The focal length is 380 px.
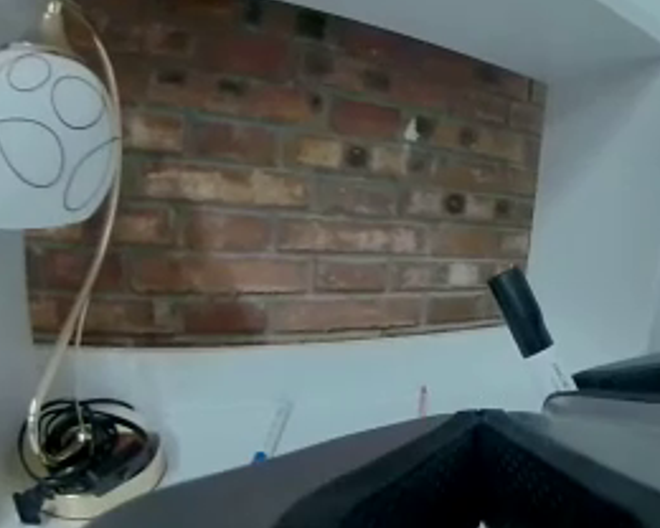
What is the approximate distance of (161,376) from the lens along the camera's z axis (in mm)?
473

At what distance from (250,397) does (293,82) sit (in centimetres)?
41.1

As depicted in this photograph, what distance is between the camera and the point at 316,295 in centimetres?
57.8

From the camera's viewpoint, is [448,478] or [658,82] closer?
[448,478]

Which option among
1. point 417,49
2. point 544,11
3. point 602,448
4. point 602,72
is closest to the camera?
point 602,448

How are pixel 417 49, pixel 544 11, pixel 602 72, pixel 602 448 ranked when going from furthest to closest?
pixel 417 49
pixel 602 72
pixel 544 11
pixel 602 448

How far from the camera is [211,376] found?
1.600 feet

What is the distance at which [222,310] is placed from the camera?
0.55m

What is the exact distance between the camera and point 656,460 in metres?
0.06

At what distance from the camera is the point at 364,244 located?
0.58 metres

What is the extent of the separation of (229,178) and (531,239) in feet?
1.54

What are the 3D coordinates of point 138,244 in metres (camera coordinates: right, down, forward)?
(-0.249, -0.021, 0.513)

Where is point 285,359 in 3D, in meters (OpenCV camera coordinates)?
(-0.058, 0.120, 0.506)

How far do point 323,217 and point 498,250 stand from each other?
0.32m

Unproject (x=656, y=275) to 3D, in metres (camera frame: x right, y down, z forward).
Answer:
(0.382, 0.024, 0.348)

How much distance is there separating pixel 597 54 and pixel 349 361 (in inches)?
20.86

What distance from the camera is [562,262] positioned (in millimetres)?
505

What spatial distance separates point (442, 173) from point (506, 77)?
0.22 m

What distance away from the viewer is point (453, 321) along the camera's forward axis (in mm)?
640

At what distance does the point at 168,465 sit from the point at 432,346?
367 millimetres

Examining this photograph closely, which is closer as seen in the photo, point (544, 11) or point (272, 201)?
point (544, 11)

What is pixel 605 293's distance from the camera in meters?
0.43

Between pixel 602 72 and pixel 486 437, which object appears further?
pixel 602 72
